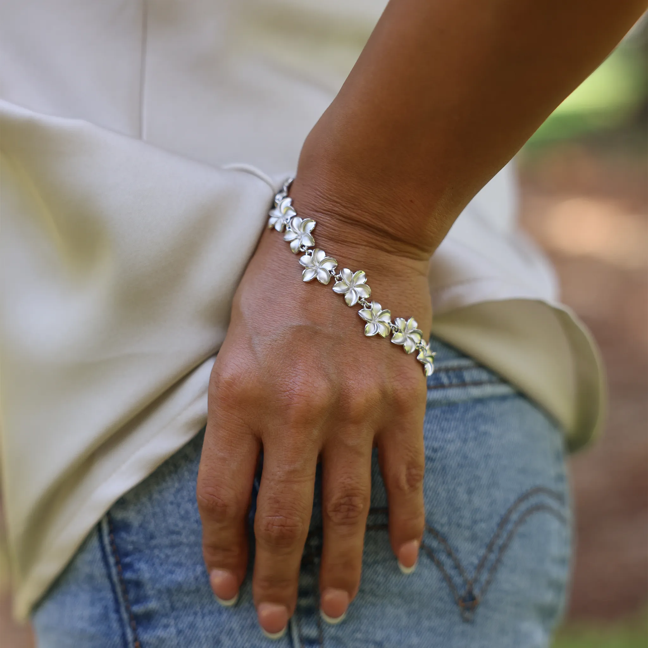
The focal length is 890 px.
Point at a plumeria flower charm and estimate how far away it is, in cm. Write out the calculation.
Pixel: (352, 286)
Edges: (341, 271), (365, 299)
Size in pixels = sqrt((365 - 341)^2 + (299 - 271)^2) = 37 px
Actual size: about 1.4 cm
Depth = focal length * actual size / size in pixels = 890 * 1.4 / 37 = 33.7 cm
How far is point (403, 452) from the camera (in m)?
0.350
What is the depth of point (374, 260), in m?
0.348
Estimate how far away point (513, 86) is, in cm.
30.8
